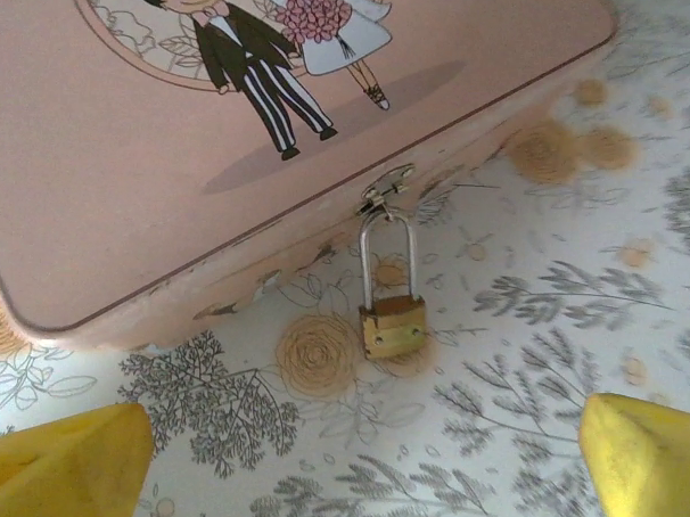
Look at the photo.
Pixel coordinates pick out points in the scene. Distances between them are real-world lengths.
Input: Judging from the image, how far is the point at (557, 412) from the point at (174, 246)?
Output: Somewhere around 19.2 cm.
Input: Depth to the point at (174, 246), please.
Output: Roughly 13.6 cm from the viewpoint.
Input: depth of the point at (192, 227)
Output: The camera is 13.8 cm from the point at (192, 227).
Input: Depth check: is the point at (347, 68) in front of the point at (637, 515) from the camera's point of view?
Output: nope
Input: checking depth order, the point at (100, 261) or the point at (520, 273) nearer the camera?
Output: Closer: the point at (100, 261)
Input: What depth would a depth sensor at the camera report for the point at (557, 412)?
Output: 21.4 cm.
